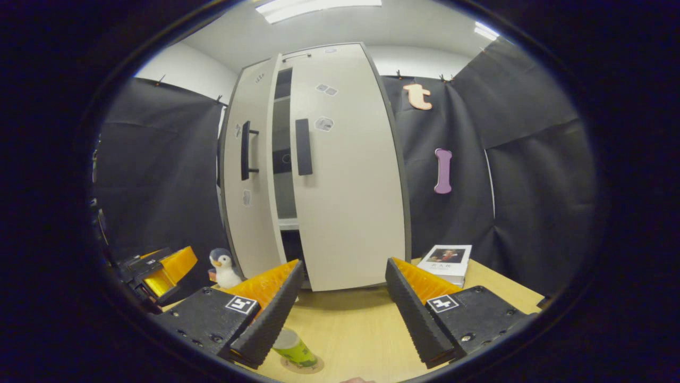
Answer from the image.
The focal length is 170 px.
Prompt: The book @ x=447, y=261 or the cabinet @ x=319, y=169: which one is nearer the camera?
Response: The cabinet

Prompt: In this image, which is closer: the spot at x=348, y=308 or the spot at x=311, y=227?
Response: The spot at x=311, y=227

Prompt: The cabinet @ x=319, y=169 and the book @ x=447, y=261: distance?
Response: 57.3 centimetres

Prompt: distance from camera to the spot at x=428, y=225?
Response: 88.2 centimetres

Prompt: I want to know how far the spot at x=326, y=323 is from the camera.
Response: 36.3 centimetres

Prompt: What's the camera's distance to the spot at x=425, y=123?
Response: 87.2 centimetres

Prompt: Taking 70 centimetres as the threshold, is the spot at x=357, y=317 beyond it from the camera? Write 1 for yes and 0 for no.
Response: 0

Prompt: So how far away from us is the spot at x=277, y=160 in this picture?
Response: 72.3 centimetres

